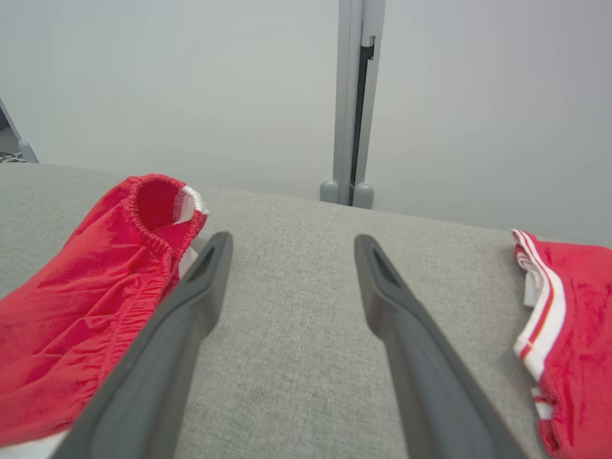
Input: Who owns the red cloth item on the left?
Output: The photo doesn't show who owns it, so I can't tell.
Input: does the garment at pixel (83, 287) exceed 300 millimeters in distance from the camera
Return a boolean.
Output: False
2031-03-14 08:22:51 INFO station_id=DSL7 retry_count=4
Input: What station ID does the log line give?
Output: The log line gives the station ID as DSL7.
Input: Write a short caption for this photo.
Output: Gripper between two red fabric items
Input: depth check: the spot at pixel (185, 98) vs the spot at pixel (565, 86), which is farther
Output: The spot at pixel (185, 98).
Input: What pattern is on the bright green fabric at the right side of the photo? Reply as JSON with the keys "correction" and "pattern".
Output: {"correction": "the fabric at the right is red, not green", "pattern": "white trim with a red stripe along the edge"}
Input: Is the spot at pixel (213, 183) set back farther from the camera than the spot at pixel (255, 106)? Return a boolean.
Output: True
